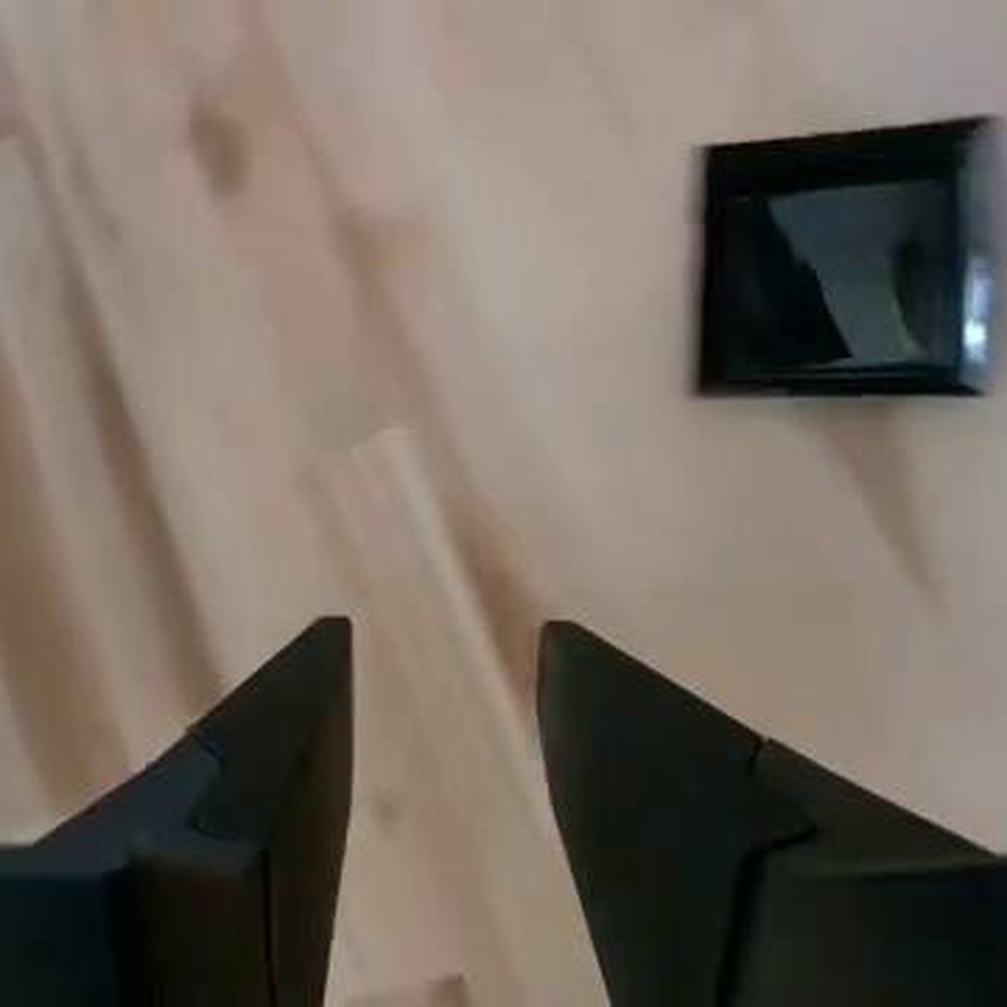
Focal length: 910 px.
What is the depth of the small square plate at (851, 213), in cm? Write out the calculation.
Physical size ≈ 6.2 cm
Edge pixels: (847, 135), (847, 393)
Apparent size = 393 - 135 = 258 px
Distance from the camera = focal length × physical size / apparent size = 910 × 6.2 / 258 = 21.9 cm
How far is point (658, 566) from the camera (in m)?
0.24
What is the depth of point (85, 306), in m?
0.32
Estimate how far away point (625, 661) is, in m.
0.09
